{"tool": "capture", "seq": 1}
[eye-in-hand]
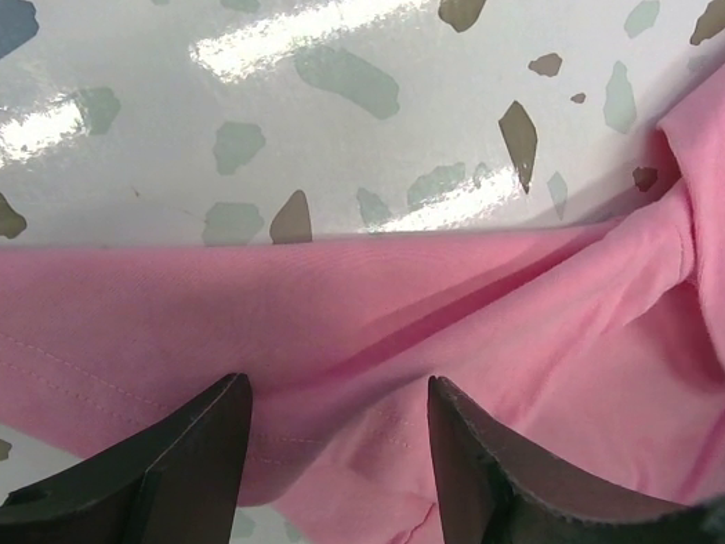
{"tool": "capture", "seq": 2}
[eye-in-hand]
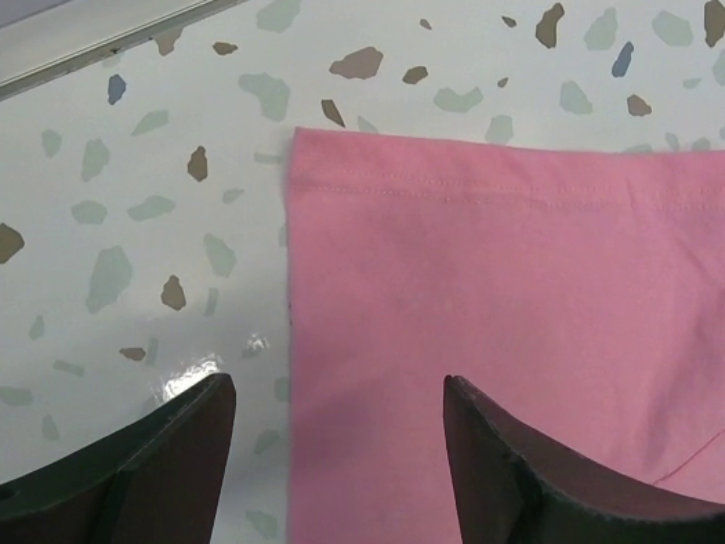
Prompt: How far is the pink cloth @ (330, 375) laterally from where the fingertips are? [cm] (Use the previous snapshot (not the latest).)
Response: 0.2 cm left.

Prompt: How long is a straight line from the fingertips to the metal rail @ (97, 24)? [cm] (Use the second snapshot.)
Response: 16.6 cm.

